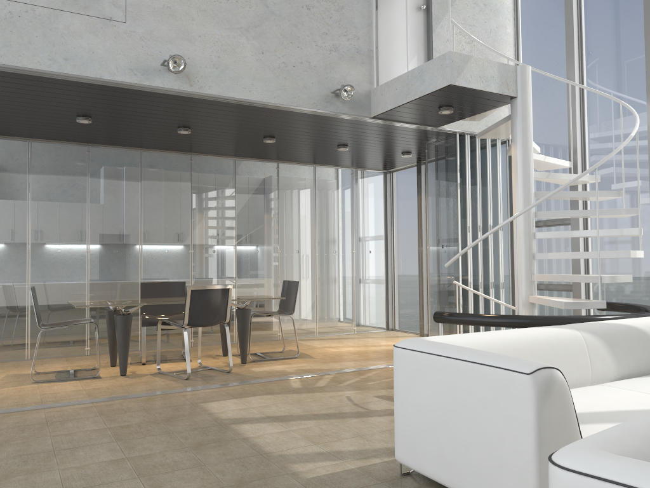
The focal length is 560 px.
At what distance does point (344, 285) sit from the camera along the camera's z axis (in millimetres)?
9040

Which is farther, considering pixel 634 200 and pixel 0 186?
pixel 0 186

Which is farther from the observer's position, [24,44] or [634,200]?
[634,200]

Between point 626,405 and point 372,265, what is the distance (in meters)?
6.58

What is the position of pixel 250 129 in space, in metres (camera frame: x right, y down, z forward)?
(-0.87, -1.33, 6.57)

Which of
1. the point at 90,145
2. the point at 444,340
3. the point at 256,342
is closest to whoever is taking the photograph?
the point at 444,340

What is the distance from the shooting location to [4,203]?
22.2ft

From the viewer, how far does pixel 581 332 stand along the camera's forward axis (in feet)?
11.3

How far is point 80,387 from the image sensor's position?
17.2 feet

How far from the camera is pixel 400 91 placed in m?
5.64

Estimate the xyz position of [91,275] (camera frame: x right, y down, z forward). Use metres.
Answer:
(-2.98, 0.40, 7.19)

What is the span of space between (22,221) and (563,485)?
712cm

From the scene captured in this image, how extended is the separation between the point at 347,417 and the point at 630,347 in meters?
1.94

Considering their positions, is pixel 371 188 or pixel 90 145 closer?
pixel 90 145

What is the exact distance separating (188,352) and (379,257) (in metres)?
4.58

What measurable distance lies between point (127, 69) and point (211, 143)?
242cm

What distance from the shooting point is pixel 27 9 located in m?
4.49

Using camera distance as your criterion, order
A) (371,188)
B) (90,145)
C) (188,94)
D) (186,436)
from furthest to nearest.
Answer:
(371,188) > (90,145) > (188,94) > (186,436)

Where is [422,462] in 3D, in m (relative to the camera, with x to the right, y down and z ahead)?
(0.47, 1.05, 2.71)

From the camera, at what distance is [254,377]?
5.62 m

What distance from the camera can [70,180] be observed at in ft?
23.4

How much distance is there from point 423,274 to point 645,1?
14.8 ft

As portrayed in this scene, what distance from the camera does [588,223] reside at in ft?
20.8
